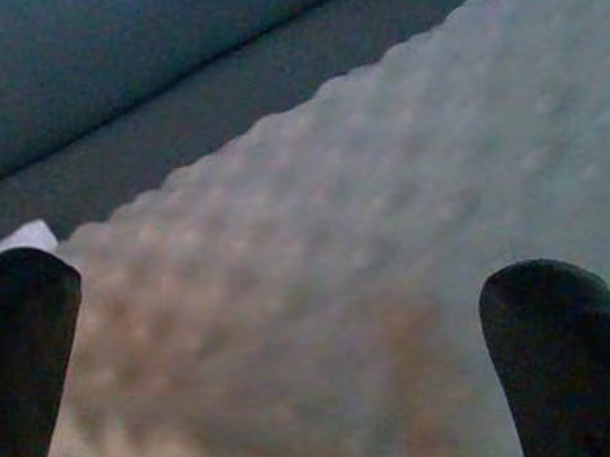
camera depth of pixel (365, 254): 152 mm
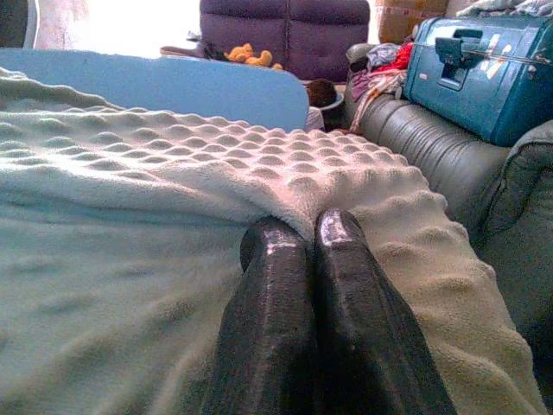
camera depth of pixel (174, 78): 374 mm
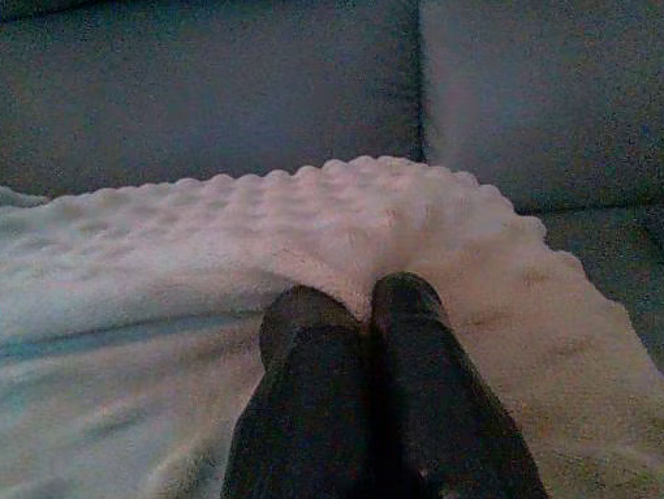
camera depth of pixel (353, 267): 100 mm
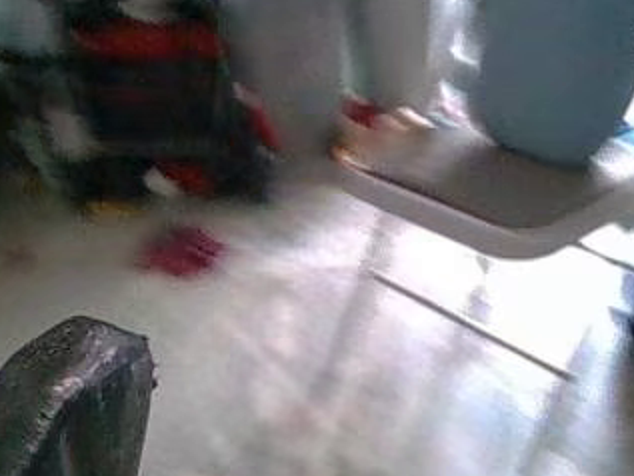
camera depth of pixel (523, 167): 1089 mm
